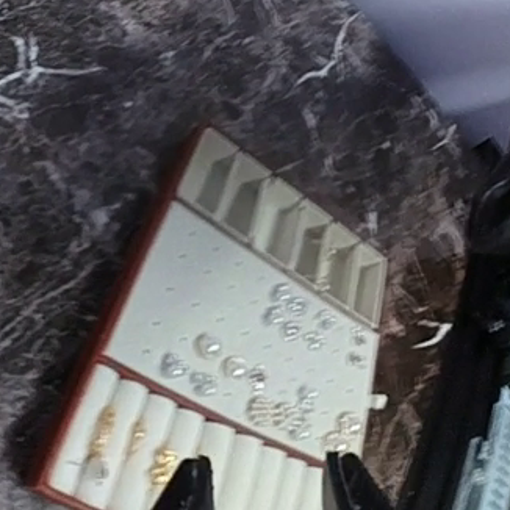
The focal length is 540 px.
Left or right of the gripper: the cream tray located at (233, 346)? left
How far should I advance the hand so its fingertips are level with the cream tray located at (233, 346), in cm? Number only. 13.3
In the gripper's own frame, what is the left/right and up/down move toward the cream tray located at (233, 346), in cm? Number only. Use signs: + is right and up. [-1.4, -7.8]
